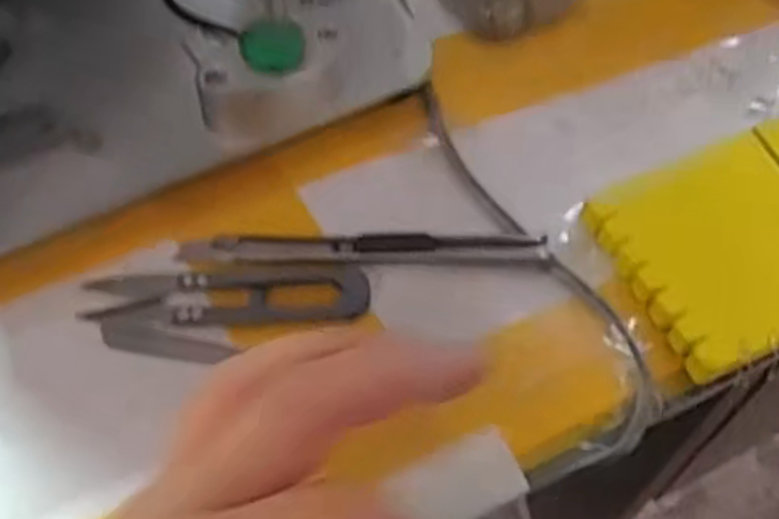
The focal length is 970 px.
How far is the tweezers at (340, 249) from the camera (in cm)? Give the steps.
Edges: (179, 247), (546, 247)
Physical size across the line of sight ≈ 13.4 cm
Apparent size = 546 - 179 = 367 px
Depth = focal length · physical size / apparent size = 970 · 13.4 / 367 = 35.4 cm
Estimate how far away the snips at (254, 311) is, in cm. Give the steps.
Edges: (78, 314), (368, 305)
Physical size across the line of sight ≈ 10.4 cm
Apparent size = √((368 - 78)² + (314 - 305)²) = 290 px
Depth = focal length · physical size / apparent size = 970 · 10.4 / 290 = 34.8 cm
